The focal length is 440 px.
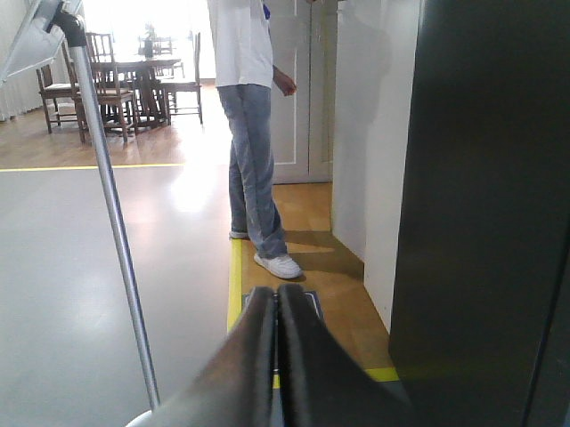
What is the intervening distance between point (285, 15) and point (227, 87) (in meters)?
0.955

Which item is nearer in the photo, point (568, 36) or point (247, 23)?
point (568, 36)

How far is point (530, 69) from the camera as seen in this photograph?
2.221 ft

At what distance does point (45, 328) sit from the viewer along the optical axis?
1.659 meters

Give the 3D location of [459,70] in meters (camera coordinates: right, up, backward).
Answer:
(0.367, 0.247, -0.886)

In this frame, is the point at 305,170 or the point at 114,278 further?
the point at 305,170

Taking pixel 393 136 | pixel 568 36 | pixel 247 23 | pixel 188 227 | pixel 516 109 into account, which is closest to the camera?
pixel 568 36

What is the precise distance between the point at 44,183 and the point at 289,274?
2.260 meters

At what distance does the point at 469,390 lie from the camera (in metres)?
0.903

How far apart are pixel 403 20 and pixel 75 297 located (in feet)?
5.330

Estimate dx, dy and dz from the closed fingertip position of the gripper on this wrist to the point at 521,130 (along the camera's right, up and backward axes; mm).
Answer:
(389, 131, -582)

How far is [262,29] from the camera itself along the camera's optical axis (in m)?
1.737

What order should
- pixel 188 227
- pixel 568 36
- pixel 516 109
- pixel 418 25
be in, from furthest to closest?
pixel 188 227 > pixel 418 25 > pixel 516 109 > pixel 568 36

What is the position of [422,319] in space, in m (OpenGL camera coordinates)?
(0.379, -0.325, -1.140)

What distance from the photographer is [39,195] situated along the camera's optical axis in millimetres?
3018

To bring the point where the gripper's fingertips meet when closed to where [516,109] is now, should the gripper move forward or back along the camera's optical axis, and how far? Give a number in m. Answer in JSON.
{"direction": "forward", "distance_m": 0.593}

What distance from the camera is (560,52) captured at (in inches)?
24.05

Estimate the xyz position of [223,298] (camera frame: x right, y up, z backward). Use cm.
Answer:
(-21.4, -42.9, -180.2)

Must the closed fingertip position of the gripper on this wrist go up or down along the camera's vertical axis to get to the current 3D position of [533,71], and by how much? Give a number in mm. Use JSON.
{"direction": "up", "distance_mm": 215}

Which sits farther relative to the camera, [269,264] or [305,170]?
[305,170]

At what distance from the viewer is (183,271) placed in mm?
2014

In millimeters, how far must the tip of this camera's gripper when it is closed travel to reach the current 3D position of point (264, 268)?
1904

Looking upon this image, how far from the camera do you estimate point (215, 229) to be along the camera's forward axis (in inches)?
95.06

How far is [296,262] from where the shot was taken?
1.945m

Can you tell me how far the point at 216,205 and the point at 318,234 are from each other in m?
0.736

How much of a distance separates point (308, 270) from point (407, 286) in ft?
2.580

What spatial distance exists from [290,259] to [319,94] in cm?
124.6
